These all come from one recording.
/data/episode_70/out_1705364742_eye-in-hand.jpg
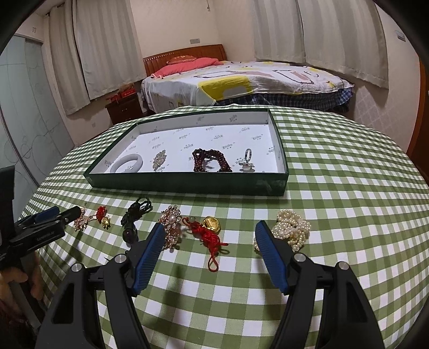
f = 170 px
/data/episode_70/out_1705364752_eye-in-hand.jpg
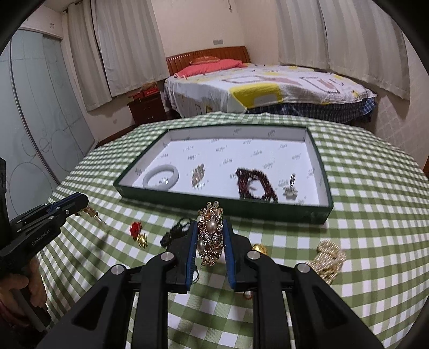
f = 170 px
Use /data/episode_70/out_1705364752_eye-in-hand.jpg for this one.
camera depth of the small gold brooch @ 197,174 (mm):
270
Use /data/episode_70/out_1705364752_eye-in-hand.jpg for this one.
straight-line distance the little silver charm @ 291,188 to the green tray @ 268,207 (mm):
61
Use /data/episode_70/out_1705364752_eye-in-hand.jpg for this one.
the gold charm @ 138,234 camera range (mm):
207
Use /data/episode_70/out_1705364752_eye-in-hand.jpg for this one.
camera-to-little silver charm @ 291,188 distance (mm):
203
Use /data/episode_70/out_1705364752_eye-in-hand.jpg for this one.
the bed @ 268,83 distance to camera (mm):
528
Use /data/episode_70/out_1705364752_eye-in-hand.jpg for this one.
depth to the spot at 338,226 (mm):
153
